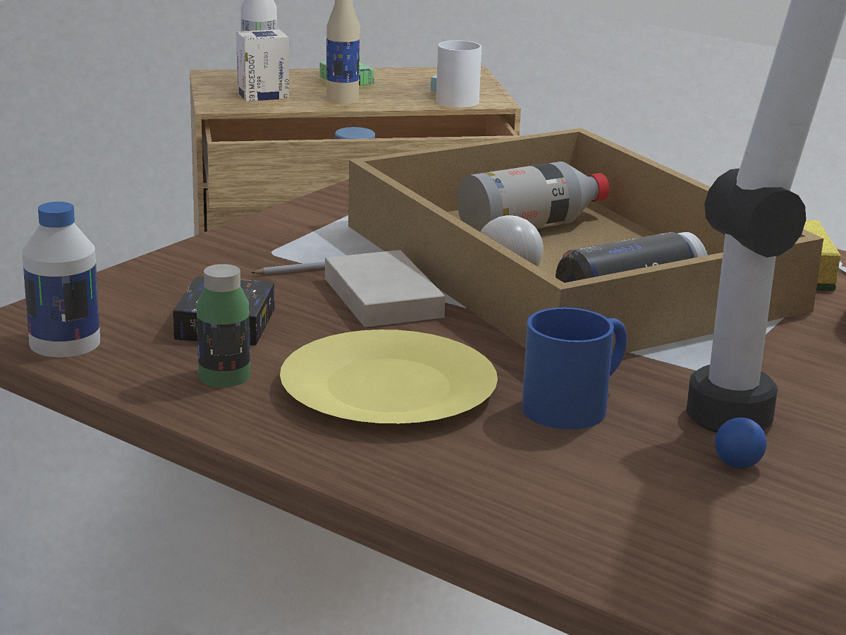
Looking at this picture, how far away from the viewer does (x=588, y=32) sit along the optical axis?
6.35m

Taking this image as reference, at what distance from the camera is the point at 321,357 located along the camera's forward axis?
52.15 inches

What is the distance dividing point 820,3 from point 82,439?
2.12 meters

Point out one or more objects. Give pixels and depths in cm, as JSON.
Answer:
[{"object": "ball", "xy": [740, 442], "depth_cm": 116.5}]

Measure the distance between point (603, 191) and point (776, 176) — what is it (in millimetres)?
518

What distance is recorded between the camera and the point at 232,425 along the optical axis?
1.23 m

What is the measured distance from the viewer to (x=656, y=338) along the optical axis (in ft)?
4.56

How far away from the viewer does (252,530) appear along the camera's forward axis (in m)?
2.68

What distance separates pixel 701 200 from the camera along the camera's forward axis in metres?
1.58

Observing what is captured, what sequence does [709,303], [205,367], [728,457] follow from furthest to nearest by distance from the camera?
[709,303] > [205,367] > [728,457]

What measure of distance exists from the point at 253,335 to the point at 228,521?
139.8 centimetres

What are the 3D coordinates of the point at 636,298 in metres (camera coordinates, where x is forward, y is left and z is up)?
(1.360, -0.190, 0.017)

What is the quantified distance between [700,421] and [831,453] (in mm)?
105

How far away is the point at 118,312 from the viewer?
1.43 metres

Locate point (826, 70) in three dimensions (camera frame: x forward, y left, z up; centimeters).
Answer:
(115.2, -30.3, 18.5)

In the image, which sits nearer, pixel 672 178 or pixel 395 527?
pixel 395 527

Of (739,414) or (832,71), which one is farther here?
(832,71)

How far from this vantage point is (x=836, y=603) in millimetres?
1020
